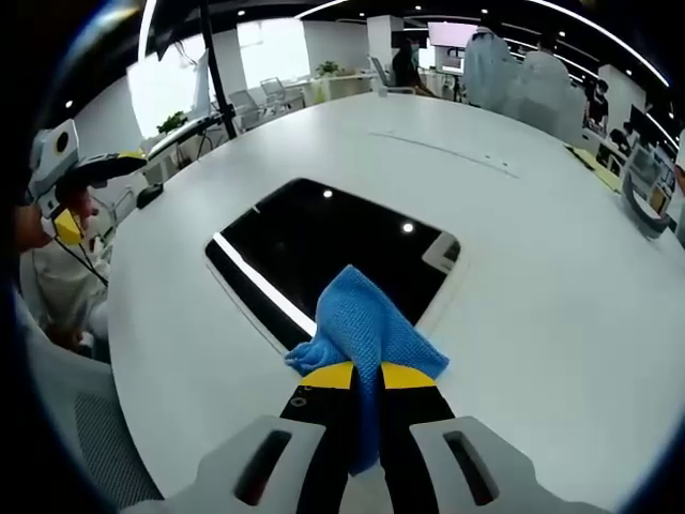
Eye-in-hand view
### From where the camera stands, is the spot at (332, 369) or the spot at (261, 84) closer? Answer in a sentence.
Between the spot at (332, 369) and the spot at (261, 84), the one that comes first in depth is the spot at (332, 369).

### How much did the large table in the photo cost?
The price of the table cannot be determined from the photo.

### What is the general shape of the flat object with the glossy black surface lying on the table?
Rectangular with rounded corners

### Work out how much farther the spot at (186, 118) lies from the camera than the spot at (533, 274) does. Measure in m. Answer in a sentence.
Taking the spot at (533, 274) as the reference, the spot at (186, 118) is farther away by 1.459 m.

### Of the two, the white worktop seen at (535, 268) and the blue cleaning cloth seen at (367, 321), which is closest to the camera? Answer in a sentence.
Of the white worktop seen at (535, 268) and the blue cleaning cloth seen at (367, 321), the camera is closer to the blue cleaning cloth.

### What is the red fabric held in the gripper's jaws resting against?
The fabric is blue, not red; it rests against the glossy black panel.

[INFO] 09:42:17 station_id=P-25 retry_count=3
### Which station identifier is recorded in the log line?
The recorded station identifier is P-25.

